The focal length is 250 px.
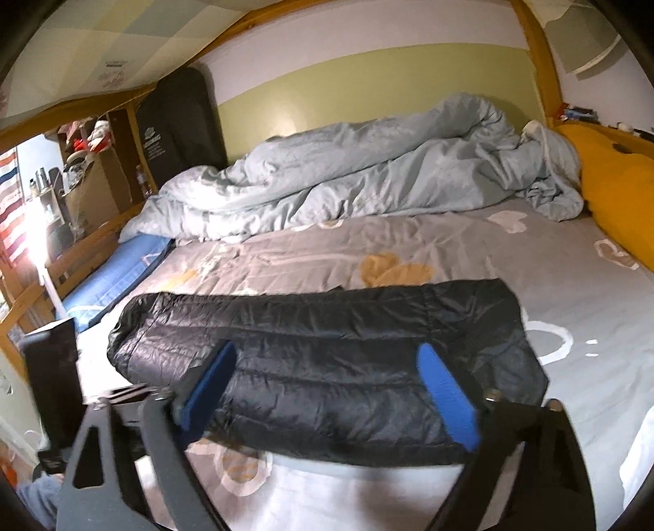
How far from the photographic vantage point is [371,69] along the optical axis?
0.724 m

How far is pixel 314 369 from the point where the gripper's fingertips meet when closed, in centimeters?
7.5

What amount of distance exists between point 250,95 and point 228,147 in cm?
27.5

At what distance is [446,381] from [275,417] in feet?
0.485

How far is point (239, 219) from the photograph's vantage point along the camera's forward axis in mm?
748

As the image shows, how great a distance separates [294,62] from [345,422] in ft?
3.772

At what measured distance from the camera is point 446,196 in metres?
0.552

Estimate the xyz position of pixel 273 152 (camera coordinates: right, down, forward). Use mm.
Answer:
(-160, -367, 696)

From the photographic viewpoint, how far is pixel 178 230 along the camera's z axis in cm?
88.8

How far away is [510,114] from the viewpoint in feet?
2.160

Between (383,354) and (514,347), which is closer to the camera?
(514,347)

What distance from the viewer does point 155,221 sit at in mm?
854

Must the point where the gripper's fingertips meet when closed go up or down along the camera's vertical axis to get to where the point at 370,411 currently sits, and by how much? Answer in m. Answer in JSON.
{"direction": "down", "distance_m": 0.062}

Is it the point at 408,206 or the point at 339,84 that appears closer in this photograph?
the point at 408,206

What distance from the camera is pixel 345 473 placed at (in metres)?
0.166

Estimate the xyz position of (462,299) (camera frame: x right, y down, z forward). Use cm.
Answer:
(12.2, 2.5, 19.9)

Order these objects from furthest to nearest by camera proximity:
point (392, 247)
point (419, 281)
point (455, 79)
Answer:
point (455, 79) → point (392, 247) → point (419, 281)

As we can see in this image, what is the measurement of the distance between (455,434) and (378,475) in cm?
14.7

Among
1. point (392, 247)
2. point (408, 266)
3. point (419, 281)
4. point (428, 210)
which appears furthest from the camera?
point (428, 210)

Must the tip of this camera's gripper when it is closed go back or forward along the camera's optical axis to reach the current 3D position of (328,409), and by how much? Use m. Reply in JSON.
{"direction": "forward", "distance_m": 0.035}

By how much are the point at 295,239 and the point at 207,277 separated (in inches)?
10.27

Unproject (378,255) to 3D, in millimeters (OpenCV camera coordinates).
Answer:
(104, -31, 486)

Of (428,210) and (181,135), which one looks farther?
(181,135)

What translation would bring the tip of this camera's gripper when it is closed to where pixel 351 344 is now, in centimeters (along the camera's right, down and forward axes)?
(2.1, 2.4, 7.1)

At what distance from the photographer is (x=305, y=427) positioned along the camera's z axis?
0.164m

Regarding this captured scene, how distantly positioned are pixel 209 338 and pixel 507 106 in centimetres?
121.4

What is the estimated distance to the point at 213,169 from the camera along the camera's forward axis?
826 mm
